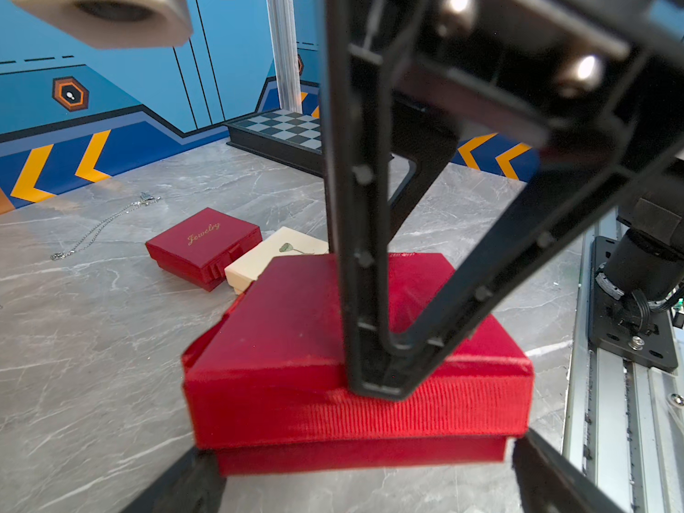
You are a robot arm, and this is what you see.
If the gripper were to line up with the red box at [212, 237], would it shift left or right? left
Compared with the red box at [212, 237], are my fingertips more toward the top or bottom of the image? bottom
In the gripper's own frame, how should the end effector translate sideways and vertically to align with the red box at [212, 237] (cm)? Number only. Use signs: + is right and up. (-17.7, -3.7)
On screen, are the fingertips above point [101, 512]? yes
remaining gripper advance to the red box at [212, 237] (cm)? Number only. 25.8
